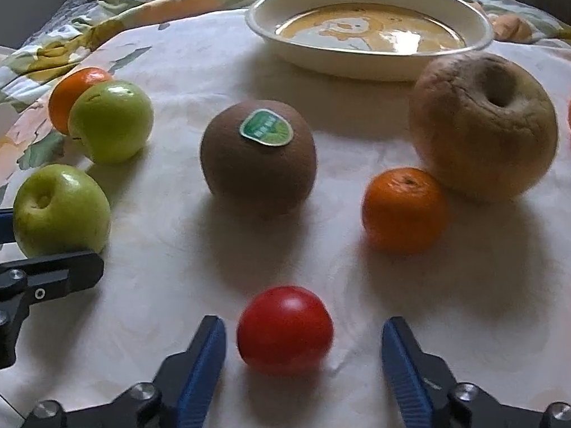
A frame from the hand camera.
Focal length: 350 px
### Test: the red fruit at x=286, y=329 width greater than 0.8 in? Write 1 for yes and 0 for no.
1

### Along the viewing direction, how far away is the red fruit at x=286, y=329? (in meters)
0.106 m

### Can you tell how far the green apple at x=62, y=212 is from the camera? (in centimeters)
12.3 cm

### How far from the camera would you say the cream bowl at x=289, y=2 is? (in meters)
0.275 m

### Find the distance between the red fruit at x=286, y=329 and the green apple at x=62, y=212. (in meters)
0.107 m

